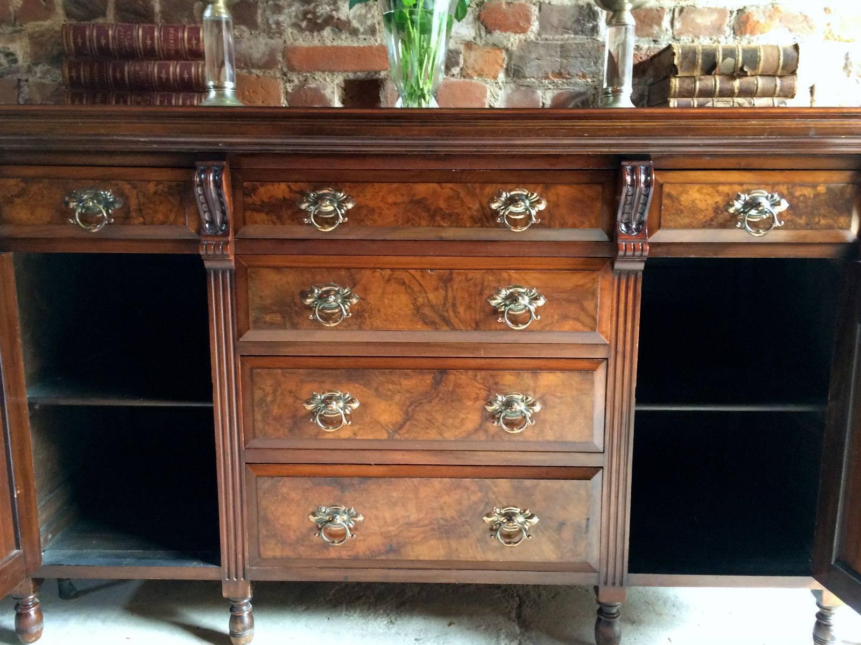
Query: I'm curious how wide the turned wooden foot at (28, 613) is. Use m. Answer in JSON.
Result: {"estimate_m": 0.05}
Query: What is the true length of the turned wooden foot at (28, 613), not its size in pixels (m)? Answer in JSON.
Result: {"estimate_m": 0.10}
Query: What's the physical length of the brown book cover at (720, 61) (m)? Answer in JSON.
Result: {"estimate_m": 0.29}
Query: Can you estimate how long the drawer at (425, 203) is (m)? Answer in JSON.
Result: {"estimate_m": 0.58}
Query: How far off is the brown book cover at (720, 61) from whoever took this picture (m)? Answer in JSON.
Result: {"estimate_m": 1.35}
